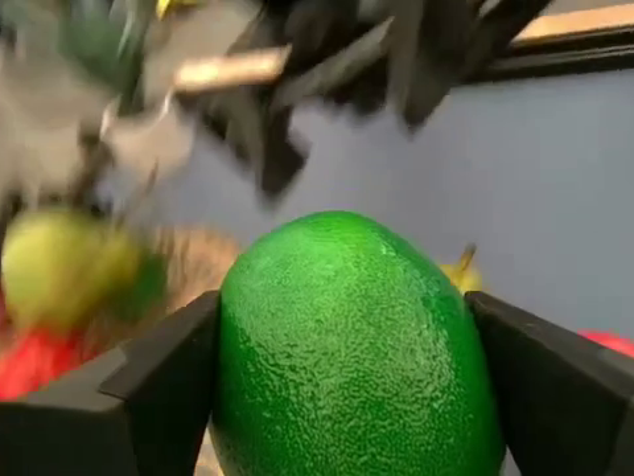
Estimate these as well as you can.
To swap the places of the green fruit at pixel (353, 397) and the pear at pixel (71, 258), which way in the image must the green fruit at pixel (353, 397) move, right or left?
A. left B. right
A
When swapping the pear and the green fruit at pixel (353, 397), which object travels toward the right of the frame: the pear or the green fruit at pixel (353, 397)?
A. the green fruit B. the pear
B
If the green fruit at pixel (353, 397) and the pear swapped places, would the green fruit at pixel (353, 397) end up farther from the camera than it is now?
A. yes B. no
A
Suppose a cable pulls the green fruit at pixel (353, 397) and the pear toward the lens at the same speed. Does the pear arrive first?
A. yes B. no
B
